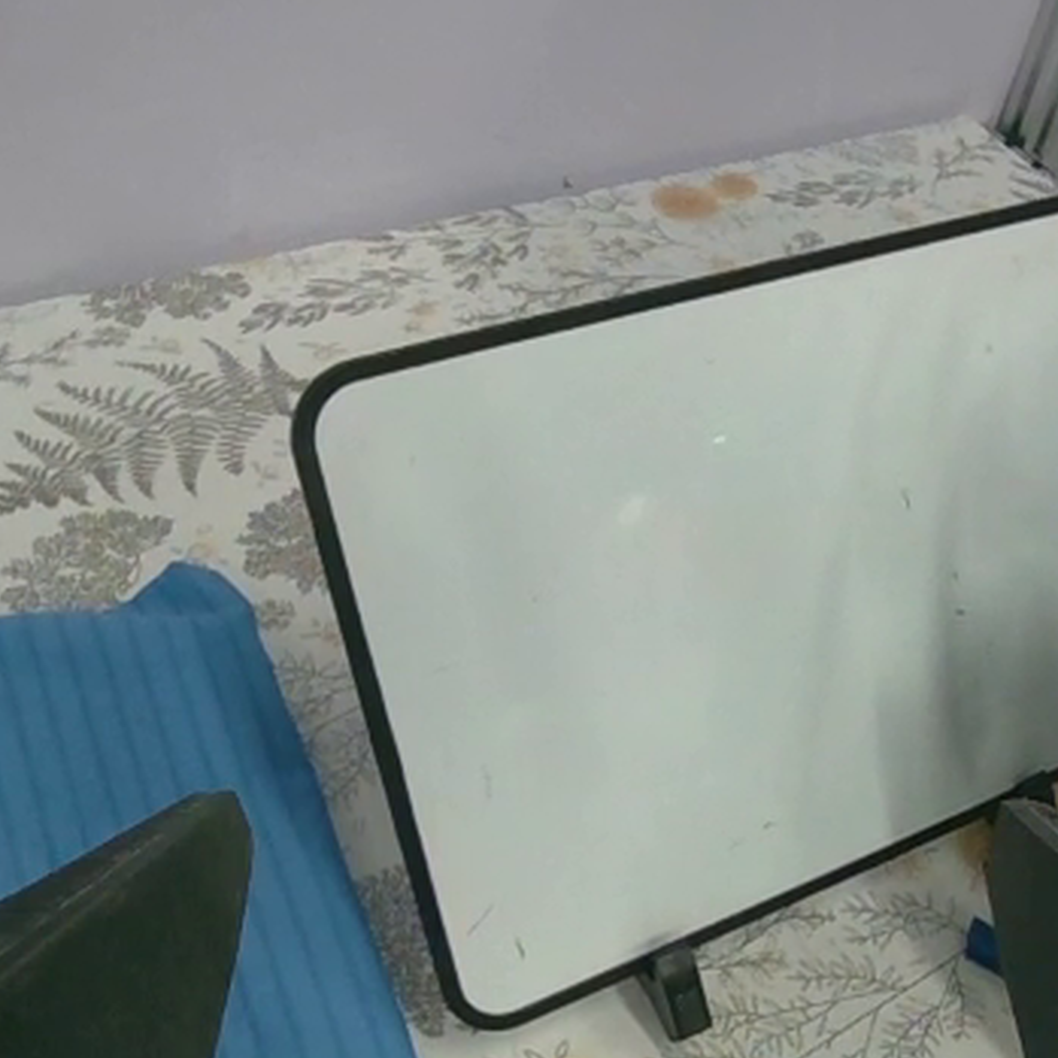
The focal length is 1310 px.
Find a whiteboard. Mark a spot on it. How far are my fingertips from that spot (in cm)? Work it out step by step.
Where the fingertips would meet: at (624, 827), depth: about 14.9 cm
Whiteboard: at (719, 510), depth: about 39.6 cm
Ahead = object depth - fingertip depth = 39.6 - 14.9 = 24.7 cm
Right of the fingertips: about 2.5 cm
Down from the fingertips: about -6.5 cm
Total distance = sqrt(ahead^2 + right^2 + down^2) = sqrt(24.7^2 + 2.5^2 + (-6.5)^2) = 25.7 cm
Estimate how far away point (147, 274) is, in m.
0.668
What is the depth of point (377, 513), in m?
0.353
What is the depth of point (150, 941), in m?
0.118
